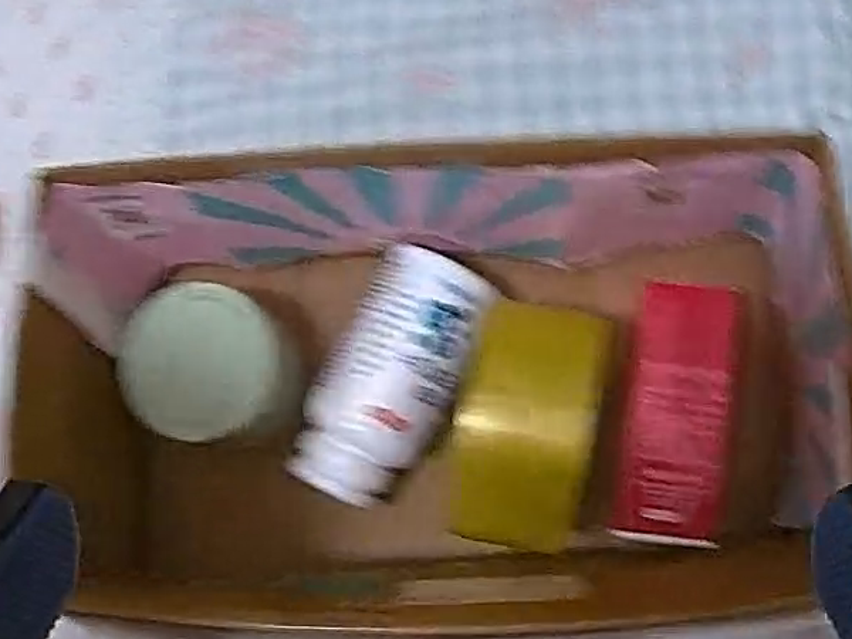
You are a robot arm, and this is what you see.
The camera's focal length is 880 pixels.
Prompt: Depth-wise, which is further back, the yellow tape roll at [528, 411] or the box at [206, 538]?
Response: box

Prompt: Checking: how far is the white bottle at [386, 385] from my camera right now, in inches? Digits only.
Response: 13.1

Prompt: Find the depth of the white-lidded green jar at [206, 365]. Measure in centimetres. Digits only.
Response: 34.4

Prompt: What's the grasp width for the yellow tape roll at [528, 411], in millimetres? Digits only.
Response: 46

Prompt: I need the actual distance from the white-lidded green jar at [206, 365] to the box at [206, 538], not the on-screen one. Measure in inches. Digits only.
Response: 3.2

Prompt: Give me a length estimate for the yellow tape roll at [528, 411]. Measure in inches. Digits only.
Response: 3.3

